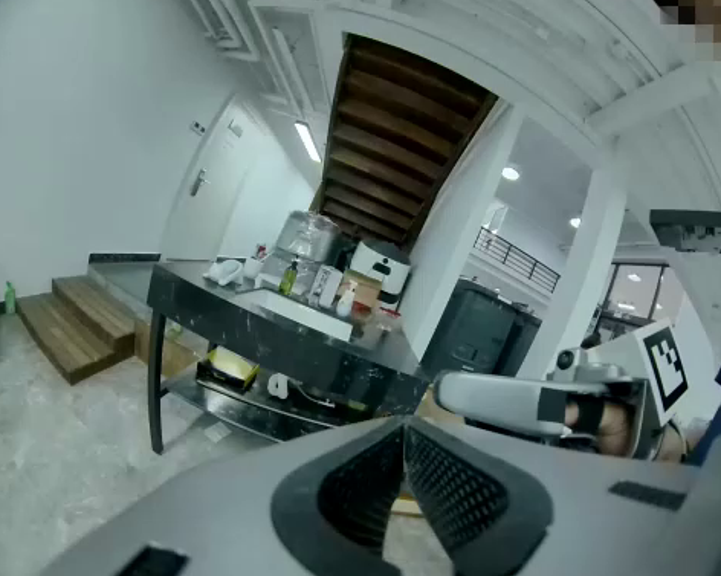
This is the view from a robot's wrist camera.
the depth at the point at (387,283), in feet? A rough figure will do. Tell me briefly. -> 7 ft, roughly.
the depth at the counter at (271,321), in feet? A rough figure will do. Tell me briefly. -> 2 ft, roughly.
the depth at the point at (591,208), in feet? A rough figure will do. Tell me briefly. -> 4 ft, roughly.
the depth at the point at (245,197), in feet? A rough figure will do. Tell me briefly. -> 12 ft, roughly.
